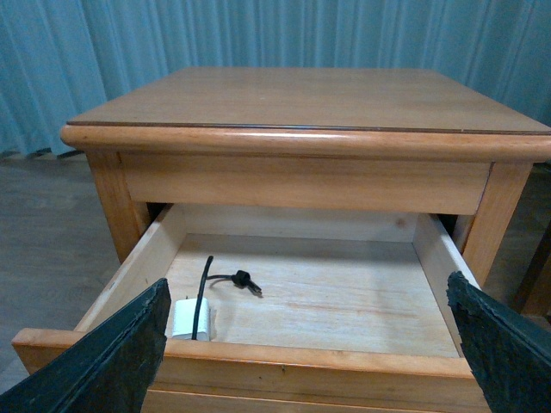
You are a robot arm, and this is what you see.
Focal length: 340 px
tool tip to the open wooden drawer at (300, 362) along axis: 6 cm
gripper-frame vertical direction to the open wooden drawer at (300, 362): down
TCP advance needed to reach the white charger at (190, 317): 17 cm
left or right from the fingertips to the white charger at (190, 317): left
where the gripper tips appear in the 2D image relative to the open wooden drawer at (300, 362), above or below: above
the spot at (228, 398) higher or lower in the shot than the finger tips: lower
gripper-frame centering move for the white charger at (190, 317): left 9 cm / down 20 cm
